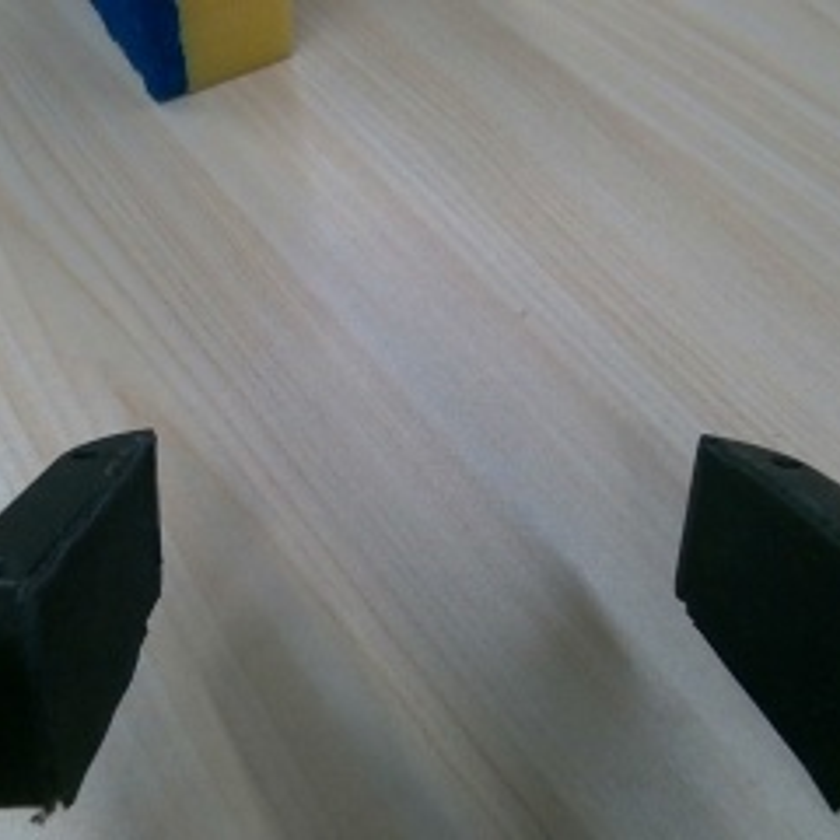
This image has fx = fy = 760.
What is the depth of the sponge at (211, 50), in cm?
16.2
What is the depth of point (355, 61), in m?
0.17
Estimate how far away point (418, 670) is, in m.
0.12
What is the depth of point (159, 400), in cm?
13.4
